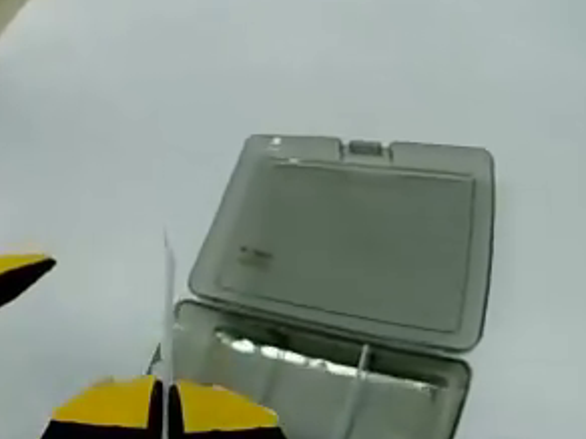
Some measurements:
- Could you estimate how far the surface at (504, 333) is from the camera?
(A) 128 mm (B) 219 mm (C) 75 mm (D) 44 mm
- (B)
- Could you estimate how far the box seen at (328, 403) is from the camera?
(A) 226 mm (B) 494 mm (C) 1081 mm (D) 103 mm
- (A)
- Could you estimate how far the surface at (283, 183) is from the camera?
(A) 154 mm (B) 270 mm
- (B)
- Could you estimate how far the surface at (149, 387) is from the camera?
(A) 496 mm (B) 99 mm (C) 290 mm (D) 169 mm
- (B)
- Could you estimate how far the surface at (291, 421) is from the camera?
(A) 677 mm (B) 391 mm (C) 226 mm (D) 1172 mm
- (C)
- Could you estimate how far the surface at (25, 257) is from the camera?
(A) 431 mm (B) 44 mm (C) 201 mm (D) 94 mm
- (C)
